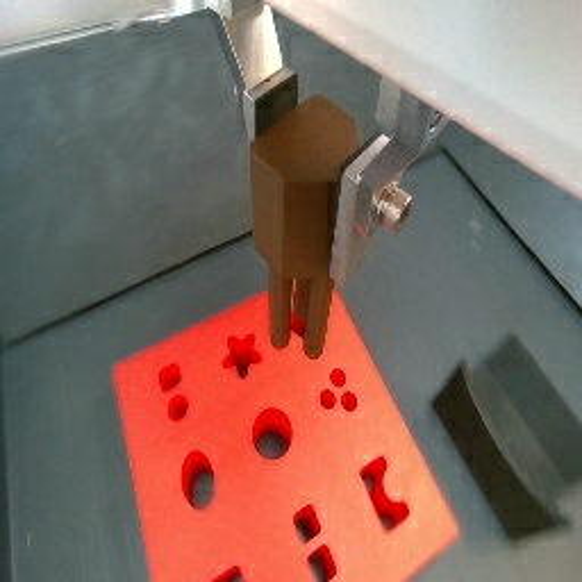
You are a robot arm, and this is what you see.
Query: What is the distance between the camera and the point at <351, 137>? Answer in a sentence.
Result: The camera depth at the point at <351, 137> is 5.2 inches.
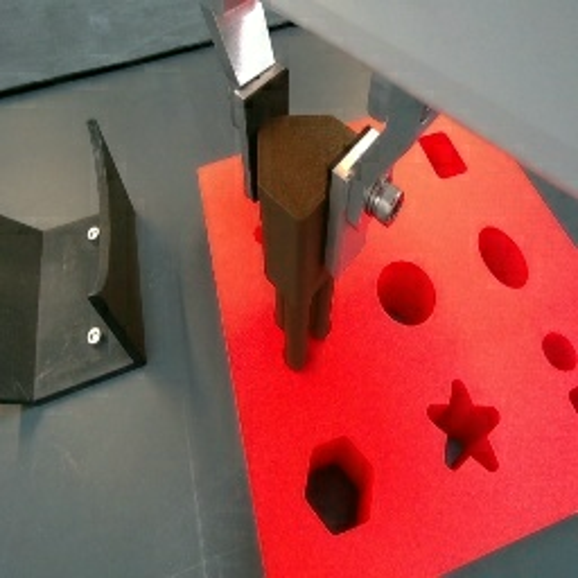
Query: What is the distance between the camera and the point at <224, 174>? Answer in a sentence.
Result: The camera depth at the point at <224, 174> is 10.3 inches.
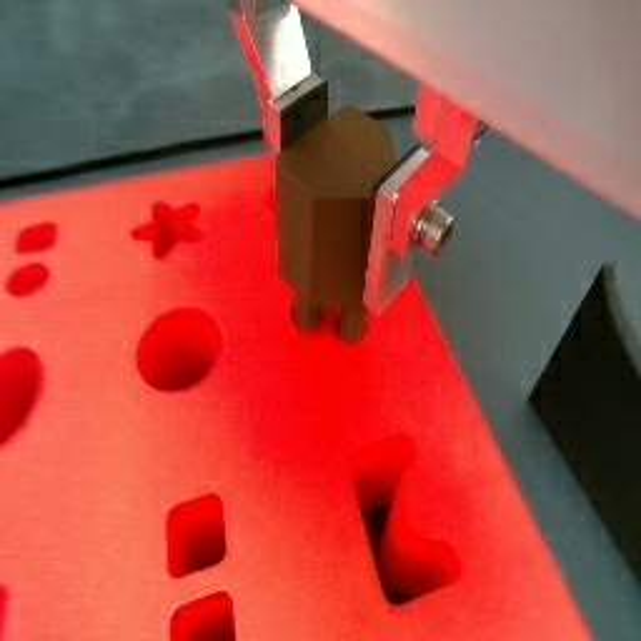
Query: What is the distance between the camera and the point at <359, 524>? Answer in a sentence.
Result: The camera depth at the point at <359, 524> is 5.2 inches.
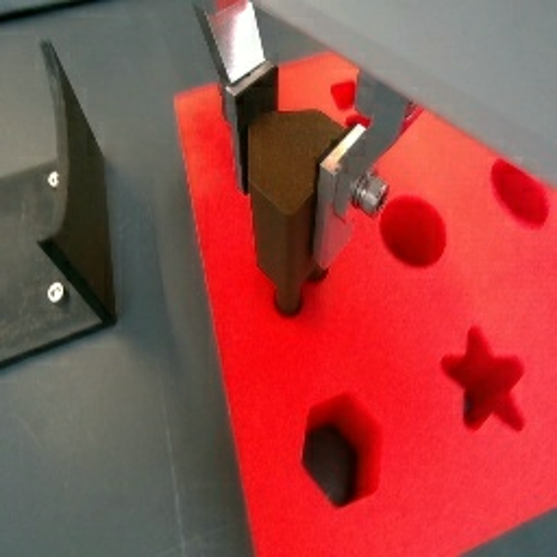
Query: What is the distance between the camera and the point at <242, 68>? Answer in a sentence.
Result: The camera depth at the point at <242, 68> is 5.0 inches.
